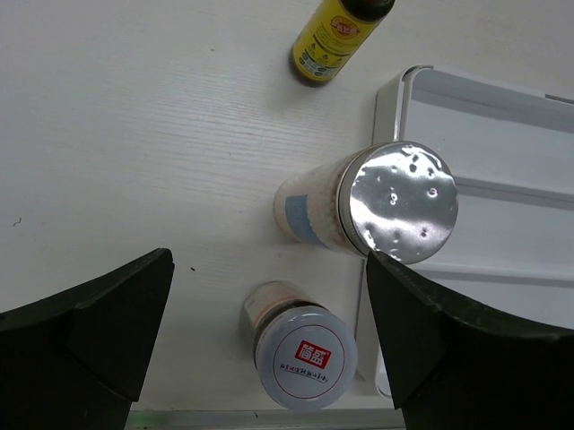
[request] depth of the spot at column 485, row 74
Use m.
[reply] 0.343m.
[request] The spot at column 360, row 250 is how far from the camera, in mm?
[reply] 161mm.
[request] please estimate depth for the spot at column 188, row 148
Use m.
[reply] 0.280m.
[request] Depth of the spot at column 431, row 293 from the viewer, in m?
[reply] 0.095m.
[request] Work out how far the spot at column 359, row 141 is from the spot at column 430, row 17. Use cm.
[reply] 14.3cm.
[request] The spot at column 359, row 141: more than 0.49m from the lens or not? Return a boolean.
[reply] False
